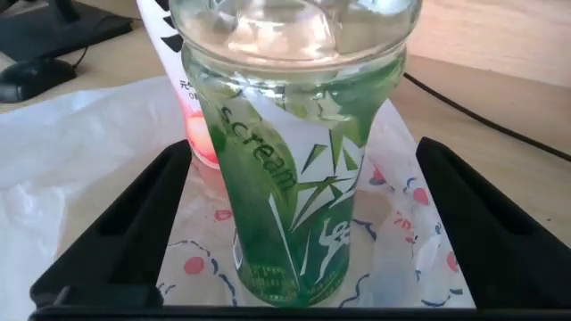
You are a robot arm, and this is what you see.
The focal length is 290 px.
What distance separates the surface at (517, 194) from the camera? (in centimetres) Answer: Roughly 20.5 centimetres.
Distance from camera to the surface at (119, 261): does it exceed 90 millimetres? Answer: No
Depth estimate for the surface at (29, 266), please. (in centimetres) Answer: Roughly 16.1 centimetres from the viewpoint.
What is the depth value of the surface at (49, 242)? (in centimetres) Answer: Approximately 17.3 centimetres.
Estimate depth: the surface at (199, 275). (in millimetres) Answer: That's 155 millimetres.
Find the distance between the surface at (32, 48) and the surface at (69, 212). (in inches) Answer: Somewhere around 15.8 inches.
